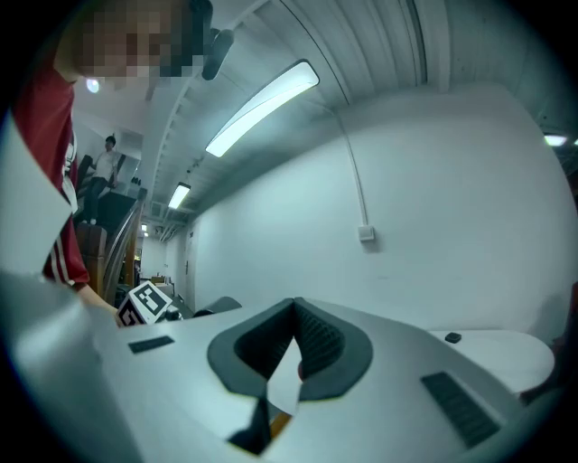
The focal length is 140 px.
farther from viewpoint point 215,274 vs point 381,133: Point 215,274
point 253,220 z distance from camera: 1.5 m
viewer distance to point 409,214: 0.7 m
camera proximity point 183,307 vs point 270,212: Point 270,212
